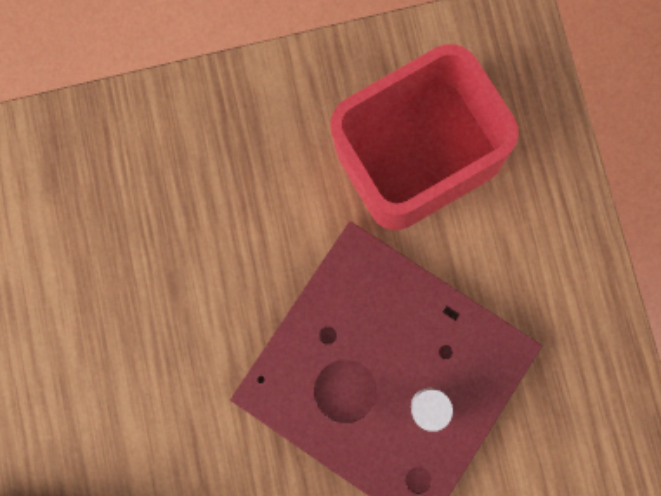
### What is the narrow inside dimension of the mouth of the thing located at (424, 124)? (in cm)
6.5

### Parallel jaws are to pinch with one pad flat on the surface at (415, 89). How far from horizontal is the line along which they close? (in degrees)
1

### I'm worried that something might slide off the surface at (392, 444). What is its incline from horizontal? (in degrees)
0

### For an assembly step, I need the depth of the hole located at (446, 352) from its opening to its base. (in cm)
0.5

